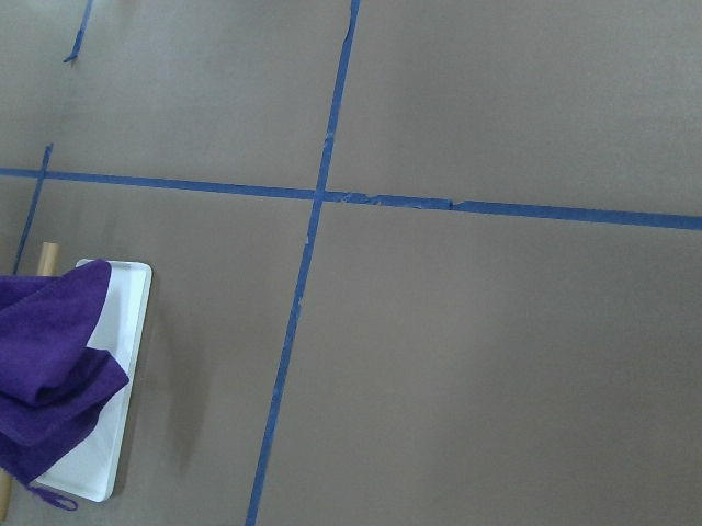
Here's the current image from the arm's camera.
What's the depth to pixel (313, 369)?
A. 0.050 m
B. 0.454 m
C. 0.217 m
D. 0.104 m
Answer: B. 0.454 m
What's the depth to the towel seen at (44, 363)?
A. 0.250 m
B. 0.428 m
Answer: B. 0.428 m
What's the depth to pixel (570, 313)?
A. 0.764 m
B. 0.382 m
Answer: B. 0.382 m
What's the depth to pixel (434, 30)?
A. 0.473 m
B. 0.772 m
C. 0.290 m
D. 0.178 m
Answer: A. 0.473 m
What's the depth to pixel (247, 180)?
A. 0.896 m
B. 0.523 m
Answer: B. 0.523 m
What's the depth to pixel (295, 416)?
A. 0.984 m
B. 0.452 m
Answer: B. 0.452 m
